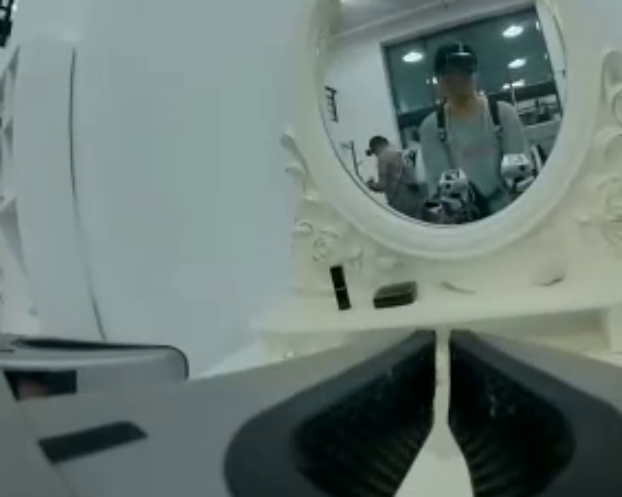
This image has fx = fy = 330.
**Question:** Give me the range from the camera to the spot at pixel (267, 262). Round it. Write numbers in words.
**Answer:** Seventy-four centimetres.

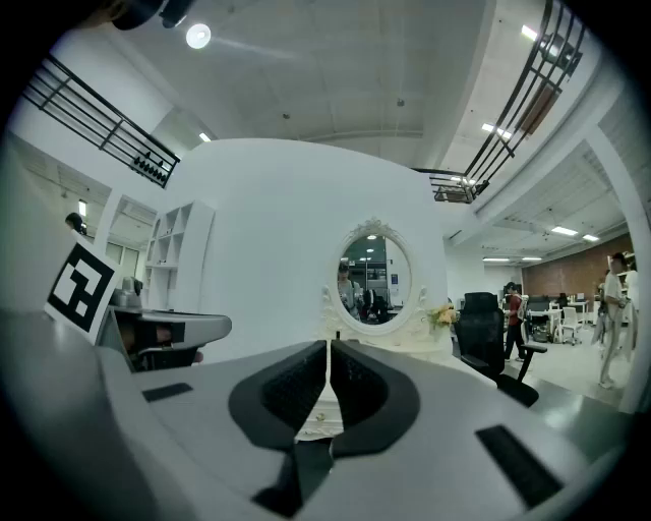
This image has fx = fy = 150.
**Question:** Give me the range from the camera to the spot at pixel (290, 236). Round it. Write numbers in words.
**Answer:** One hundred eight centimetres.

